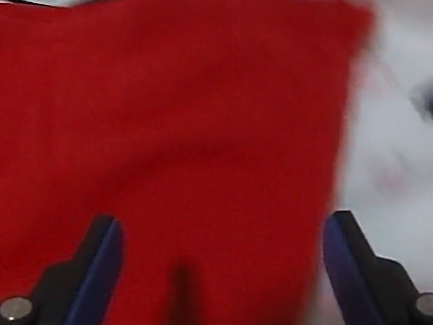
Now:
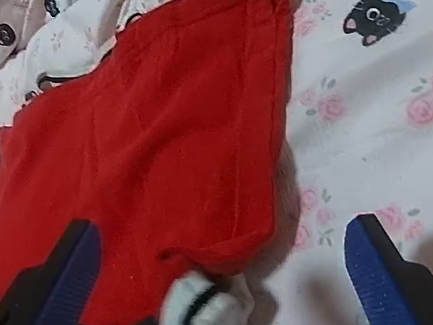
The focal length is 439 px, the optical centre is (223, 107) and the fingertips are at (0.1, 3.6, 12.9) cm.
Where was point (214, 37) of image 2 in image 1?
[279, 54]
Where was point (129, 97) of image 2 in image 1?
[132, 70]
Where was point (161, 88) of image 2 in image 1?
[188, 80]
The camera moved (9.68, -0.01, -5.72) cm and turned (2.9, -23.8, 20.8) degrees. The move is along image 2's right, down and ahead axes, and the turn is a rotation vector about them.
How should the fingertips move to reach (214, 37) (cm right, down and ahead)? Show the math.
Same point in image 1: (279, 54)
Lens distortion: small
Without the rotation = (279, 54) rotated by (-2.9, 23.8, -20.8) degrees = (458, 15)
Parallax in x = 458 - 214 = 244 px
Pixels from centre = 458 - 223 = 235 px
Depth = (focal length · move right - pixels from centre · move ahead) / parallax = (439 · 9.68 - 235 · (-5.72)) / 244 = (4249.52 - (-1344.2)) / 244 = 5593.72 / 244 = 22.9 cm
Right of the camera = (x - centre x) · depth / focal length = (214 - 223) · 22.9 / 439 = -0.5 cm
Down from the camera = (y - centre y) · depth / focal length = (37 - 107) · 22.9 / 439 = -3.7 cm
Offset = (right, down, depth) - fingertips = (-0.5, -3.7, 22.9) - (0.1, 3.6, 12.9) = (-0.6, -7.3, 10.0) cm
Between the fingers? no
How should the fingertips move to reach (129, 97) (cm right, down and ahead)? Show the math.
Same point in image 1: (132, 70)
Lens distortion: small
Without the rotation = (132, 70) rotated by (-2.9, 23.8, -20.8) degrees = (310, 94)
Parallax in x = 310 - 129 = 181 px
Pixels from centre = 310 - 223 = 87 px
Depth = (focal length · move right - pixels from centre · move ahead) / parallax = (439 · 9.68 - 87 · (-5.72)) / 181 = (4249.52 - (-497.64)) / 181 = 4747.16 / 181 = 26.2 cm
Right of the camera = (x - centre x) · depth / focal length = (129 - 223) · 26.2 / 439 = -5.6 cm
Down from the camera = (y - centre y) · depth / focal length = (97 - 107) · 26.2 / 439 = -0.6 cm
Offset = (right, down, depth) - fingertips = (-5.6, -0.6, 26.2) - (0.1, 3.6, 12.9) = (-5.7, -4.2, 13.3) cm
Between the fingers? no
